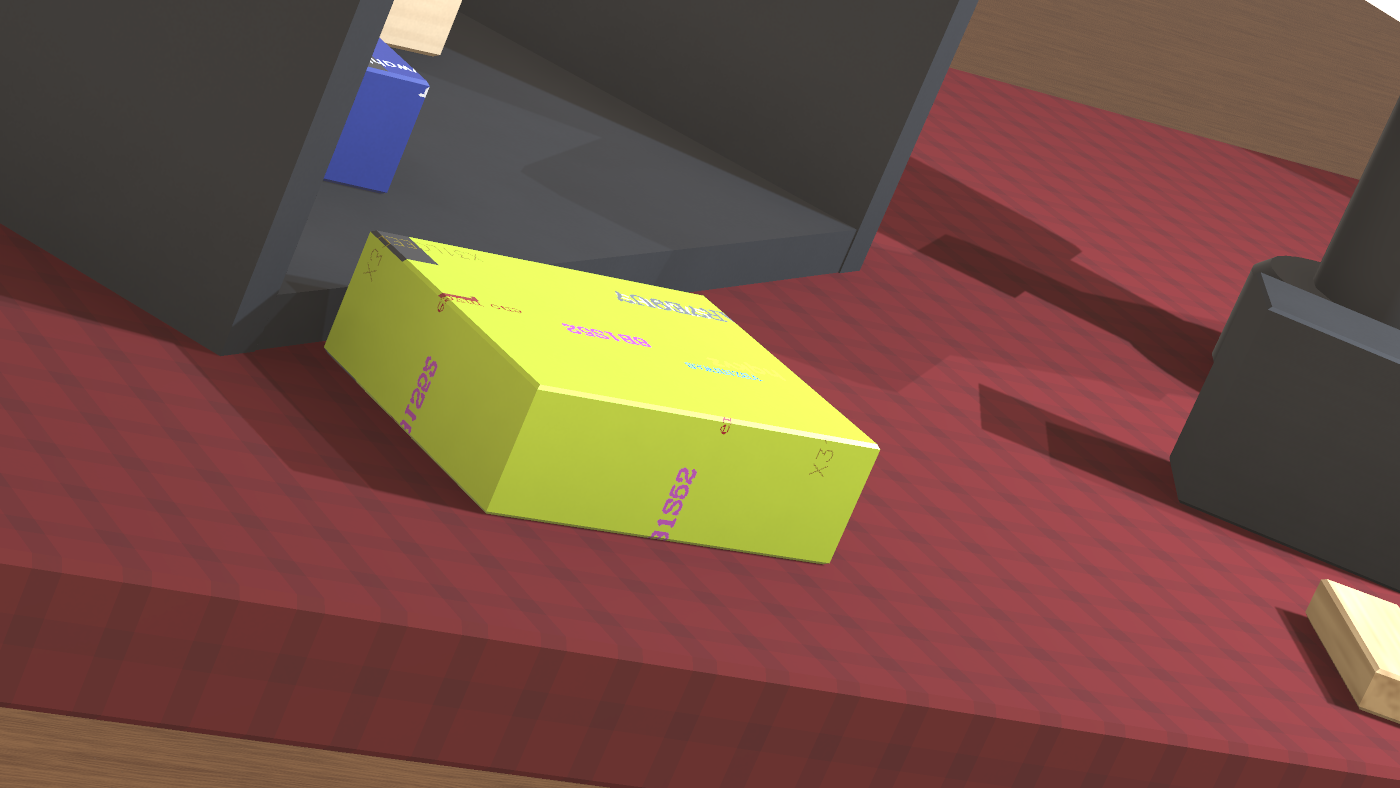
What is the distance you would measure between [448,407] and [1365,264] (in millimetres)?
391

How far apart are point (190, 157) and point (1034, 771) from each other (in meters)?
0.213

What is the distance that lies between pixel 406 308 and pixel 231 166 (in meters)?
0.046

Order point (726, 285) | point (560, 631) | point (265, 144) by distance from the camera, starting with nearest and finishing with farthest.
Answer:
1. point (560, 631)
2. point (265, 144)
3. point (726, 285)

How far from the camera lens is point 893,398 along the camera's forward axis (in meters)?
1.002

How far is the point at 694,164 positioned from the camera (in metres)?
1.086

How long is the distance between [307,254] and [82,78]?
0.212 ft

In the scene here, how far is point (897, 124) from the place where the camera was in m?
1.083

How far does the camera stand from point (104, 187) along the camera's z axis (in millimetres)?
840

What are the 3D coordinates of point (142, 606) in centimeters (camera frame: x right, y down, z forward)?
(-9.7, 3.7, 71.1)

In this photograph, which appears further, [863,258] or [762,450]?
[863,258]

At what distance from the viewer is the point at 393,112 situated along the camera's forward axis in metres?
0.930

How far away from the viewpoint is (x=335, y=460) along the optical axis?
0.801 metres

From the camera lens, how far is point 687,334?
0.873 meters

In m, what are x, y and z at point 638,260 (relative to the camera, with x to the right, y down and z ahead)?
(-0.015, -0.032, 0.982)

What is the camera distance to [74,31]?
2.757 feet
